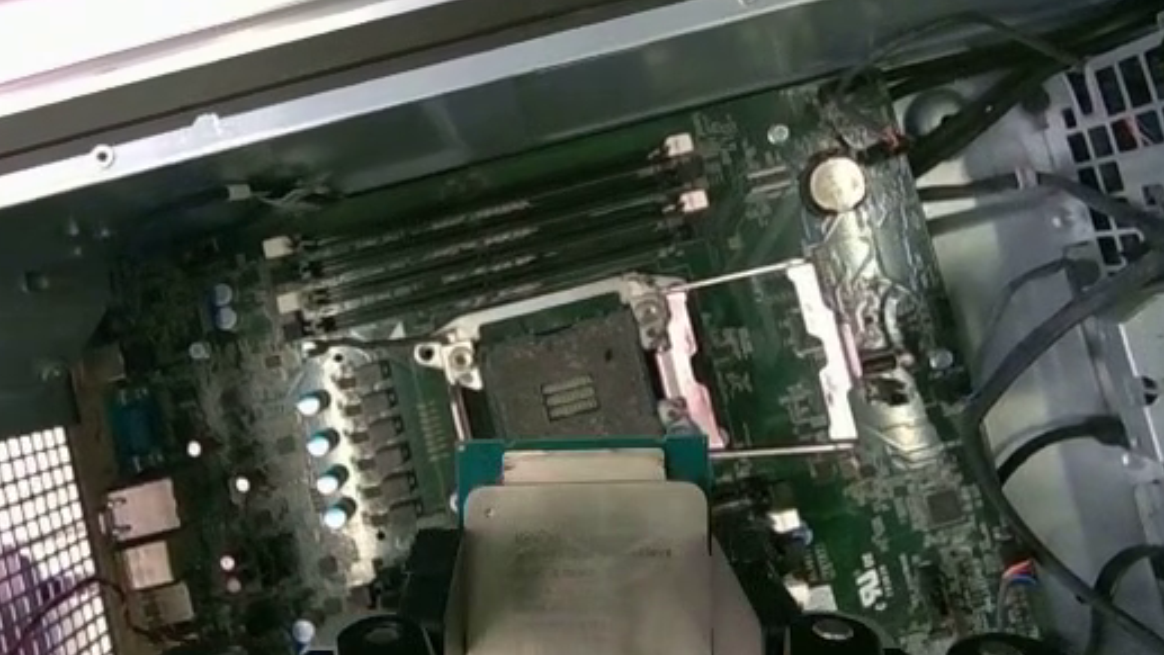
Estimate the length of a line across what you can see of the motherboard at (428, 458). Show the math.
Physical span ≈ 30.1 cm
Edge pixels: (109, 521), (958, 356)
Span in the image = √((958 - 109)² + (521 - 356)²) = 865 px
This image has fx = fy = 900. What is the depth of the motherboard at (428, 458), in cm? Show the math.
Depth = focal length · physical span / span in the image = 900 · 30.1 / 865 = 31.3 cm
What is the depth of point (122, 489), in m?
0.297
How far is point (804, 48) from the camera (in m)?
0.278
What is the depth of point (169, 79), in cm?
18.5
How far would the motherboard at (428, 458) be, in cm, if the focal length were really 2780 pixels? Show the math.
Depth = focal length · physical span / span in the image = 2780 · 30.1 / 865 = 96.7 cm
